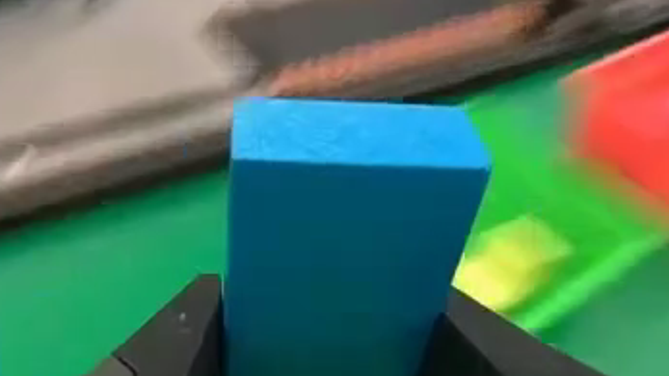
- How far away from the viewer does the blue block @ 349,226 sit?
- 7.8 cm
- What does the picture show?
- A close-up of a blue block between dark gripper fingers, with a blurry green surface, a bright green area with something yellow on it, a red object and a grey-brown object behind.
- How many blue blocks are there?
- There is one blue block.
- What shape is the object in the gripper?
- A rectangular block
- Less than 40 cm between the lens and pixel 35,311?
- yep
